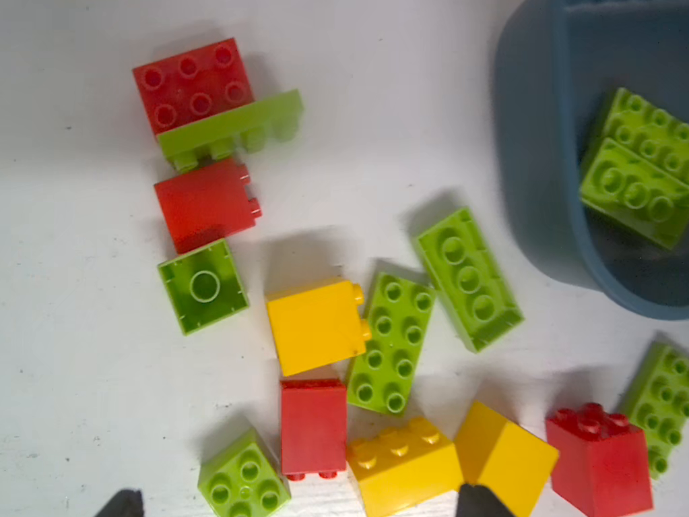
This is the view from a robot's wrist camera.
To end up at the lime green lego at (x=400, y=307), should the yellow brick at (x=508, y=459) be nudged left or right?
left
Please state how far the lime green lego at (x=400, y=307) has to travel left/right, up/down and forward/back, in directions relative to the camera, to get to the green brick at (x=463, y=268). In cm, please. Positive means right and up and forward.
(+3.2, +1.8, +0.0)
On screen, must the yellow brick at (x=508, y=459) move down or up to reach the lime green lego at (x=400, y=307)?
up
